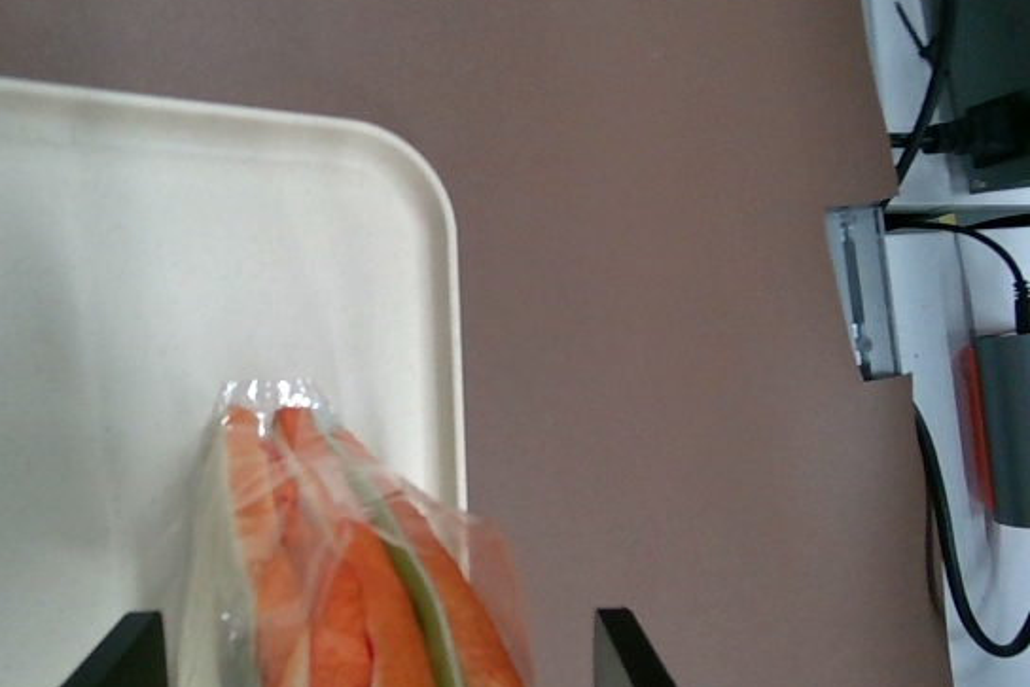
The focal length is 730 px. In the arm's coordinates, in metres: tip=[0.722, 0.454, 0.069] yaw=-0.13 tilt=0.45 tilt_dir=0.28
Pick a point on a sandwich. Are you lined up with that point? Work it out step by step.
Sandwich: at (368, 631)
Where the gripper would land: (386, 616)
Error right in the image ~ -0.011 m
Error up in the image ~ 0.004 m
Image right, in the arm's axes = (cos(yaw), sin(yaw)) = (cos(-0.13), sin(-0.13)) = (0.992, -0.130)
Image up, in the arm's axes = (-sin(yaw), cos(yaw)) = (0.130, 0.992)
Move = error right * image right + error up * image up = -0.011 * (0.992, -0.130) + 0.004 * (0.130, 0.992) = (-0.010, 0.005) m
New position = tip + move = (0.722, 0.454) + (-0.010, 0.005) = (0.712, 0.459) m
Length of the move = sqrt((-0.010)**2 + 0.005**2) = 0.011 m
Lined up (within 0.02 m)? 0.011 < 0.02, so yes
